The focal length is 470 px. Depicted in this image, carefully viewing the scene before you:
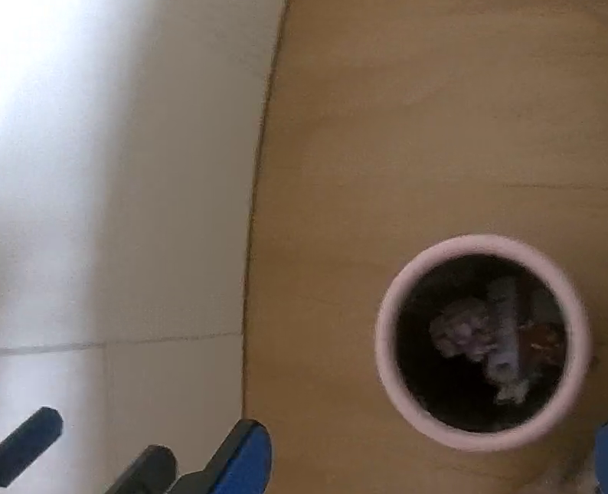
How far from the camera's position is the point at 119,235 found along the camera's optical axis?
0.569 metres

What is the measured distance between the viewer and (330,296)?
666 millimetres

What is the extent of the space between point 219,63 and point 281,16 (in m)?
0.192

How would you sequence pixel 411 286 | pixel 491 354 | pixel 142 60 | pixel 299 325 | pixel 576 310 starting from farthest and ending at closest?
pixel 299 325 > pixel 142 60 > pixel 491 354 > pixel 411 286 > pixel 576 310

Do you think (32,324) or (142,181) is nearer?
(32,324)

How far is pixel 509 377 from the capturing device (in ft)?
1.422

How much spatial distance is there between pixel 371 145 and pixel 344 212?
0.334 feet

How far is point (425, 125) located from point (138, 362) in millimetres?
495

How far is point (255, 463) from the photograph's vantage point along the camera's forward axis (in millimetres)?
104

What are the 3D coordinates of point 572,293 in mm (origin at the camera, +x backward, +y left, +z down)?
(-291, -187, 31)

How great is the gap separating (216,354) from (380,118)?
42.8 cm

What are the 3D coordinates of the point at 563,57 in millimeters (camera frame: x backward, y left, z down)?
(-513, -317, -260)

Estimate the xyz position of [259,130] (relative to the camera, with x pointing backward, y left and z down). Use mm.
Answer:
(-781, 81, -194)

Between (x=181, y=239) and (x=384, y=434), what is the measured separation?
0.390m

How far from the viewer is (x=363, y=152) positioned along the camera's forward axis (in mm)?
661

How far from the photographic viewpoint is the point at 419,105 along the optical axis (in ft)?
2.039

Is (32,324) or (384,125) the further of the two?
(384,125)

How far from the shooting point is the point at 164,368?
2.064ft

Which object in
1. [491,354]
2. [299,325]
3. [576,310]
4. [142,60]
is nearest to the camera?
[576,310]

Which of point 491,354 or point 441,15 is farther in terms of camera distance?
point 441,15

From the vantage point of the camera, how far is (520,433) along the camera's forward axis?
0.986 feet

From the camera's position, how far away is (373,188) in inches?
25.44

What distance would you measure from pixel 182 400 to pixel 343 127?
0.462m
